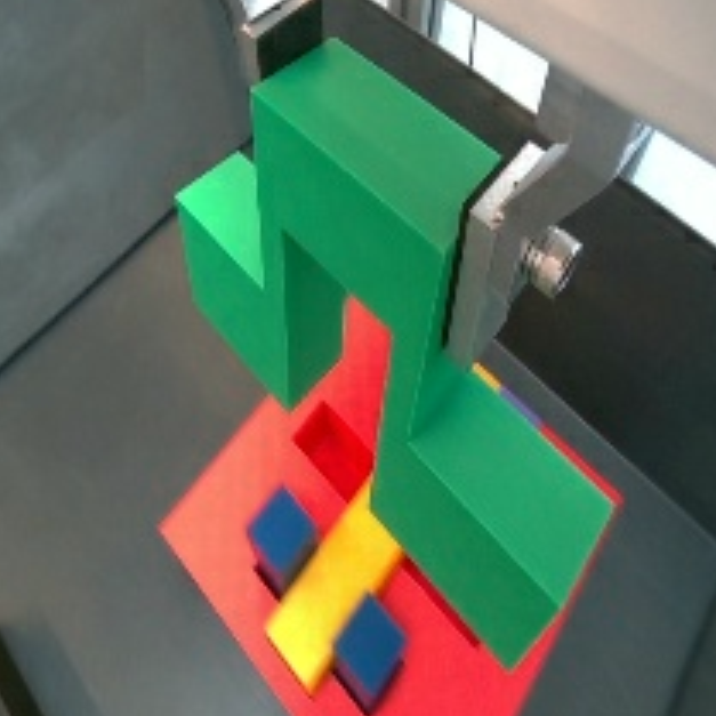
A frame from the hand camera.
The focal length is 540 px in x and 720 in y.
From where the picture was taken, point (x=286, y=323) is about 17.4 cm away.
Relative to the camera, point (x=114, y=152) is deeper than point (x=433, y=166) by 38.5 cm.
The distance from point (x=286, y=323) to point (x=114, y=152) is 42.0 cm.
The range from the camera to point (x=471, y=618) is 16.6 cm.
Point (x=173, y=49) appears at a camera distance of 53.3 cm.
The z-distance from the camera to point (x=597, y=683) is 38.2 cm.
